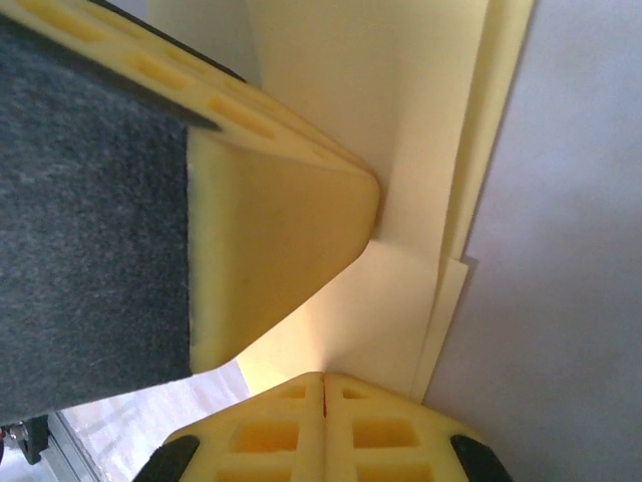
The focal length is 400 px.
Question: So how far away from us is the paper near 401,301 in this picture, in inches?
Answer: 3 inches

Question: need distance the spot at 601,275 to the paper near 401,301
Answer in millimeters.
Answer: 33 millimeters

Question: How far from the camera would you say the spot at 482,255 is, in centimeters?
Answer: 7 centimeters

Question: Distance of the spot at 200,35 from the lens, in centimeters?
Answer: 10 centimeters

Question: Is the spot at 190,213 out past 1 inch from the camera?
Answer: yes

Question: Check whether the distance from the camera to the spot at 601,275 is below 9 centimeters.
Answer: yes

